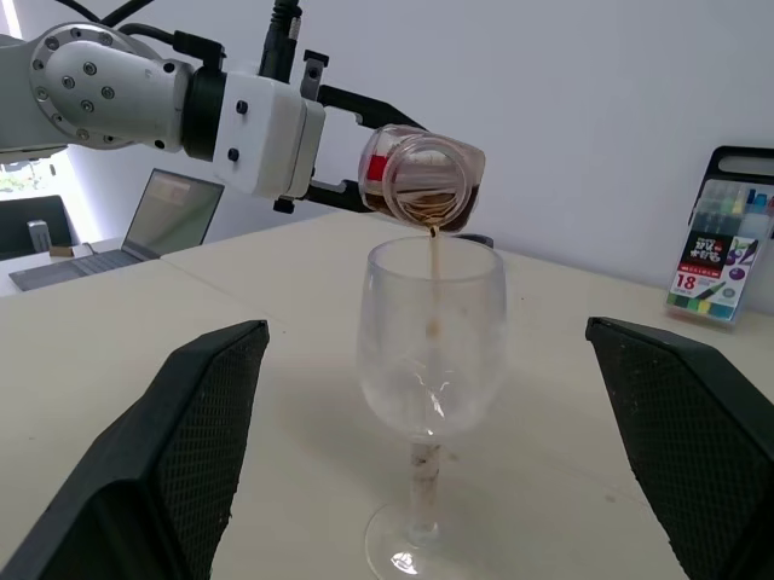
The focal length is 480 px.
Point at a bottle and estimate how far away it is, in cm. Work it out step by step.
Pixel: (419, 178)
Edges: (361, 160), (477, 195)
Span in the image = √((477 - 361)² + (195 - 160)²) = 121 px
True span ≈ 5.4 cm
Depth = focal length × true span / span in the image = 480 × 5.4 / 121 = 21.4 cm
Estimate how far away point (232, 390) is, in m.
0.081
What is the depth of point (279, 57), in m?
0.214
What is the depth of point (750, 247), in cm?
51.6
